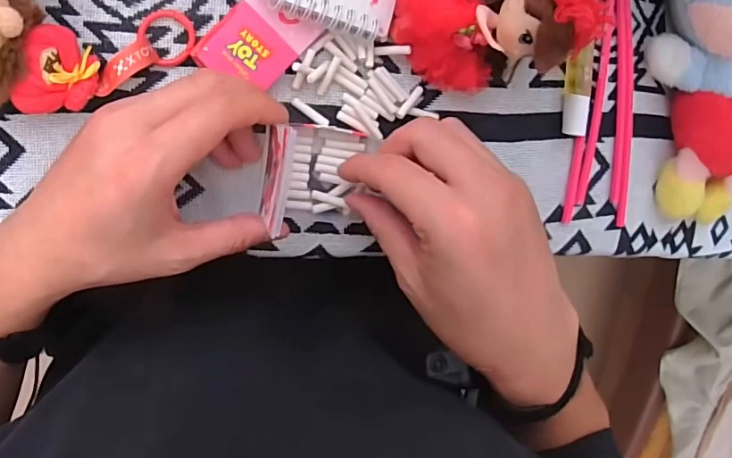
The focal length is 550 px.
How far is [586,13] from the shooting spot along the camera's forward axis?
0.27 metres

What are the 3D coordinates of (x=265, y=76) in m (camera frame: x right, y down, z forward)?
(-0.055, -0.085, 0.296)

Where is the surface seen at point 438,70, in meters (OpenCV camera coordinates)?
(0.047, -0.092, 0.320)

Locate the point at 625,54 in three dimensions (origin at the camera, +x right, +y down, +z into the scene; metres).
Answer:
(0.207, -0.120, 0.373)

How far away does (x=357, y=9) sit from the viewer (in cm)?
29.4

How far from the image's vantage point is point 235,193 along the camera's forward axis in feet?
1.03

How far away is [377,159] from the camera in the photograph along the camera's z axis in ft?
0.91

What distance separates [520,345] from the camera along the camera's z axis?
27.1 centimetres

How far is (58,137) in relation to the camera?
10.95 inches

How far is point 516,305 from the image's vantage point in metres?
0.26

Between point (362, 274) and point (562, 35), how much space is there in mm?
190

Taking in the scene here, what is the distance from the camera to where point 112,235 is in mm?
236

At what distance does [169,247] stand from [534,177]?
25.4cm

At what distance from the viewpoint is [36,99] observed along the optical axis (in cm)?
23.8
